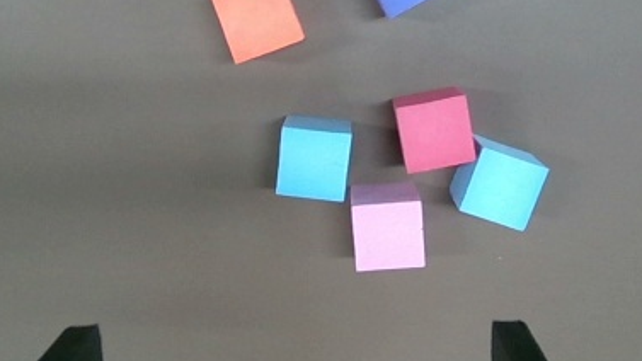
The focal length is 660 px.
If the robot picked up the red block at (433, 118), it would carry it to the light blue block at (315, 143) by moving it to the left in the frame.
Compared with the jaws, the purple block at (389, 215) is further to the right in the image.
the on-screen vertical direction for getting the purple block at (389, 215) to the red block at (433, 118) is up
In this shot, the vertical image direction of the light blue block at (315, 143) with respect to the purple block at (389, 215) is up.
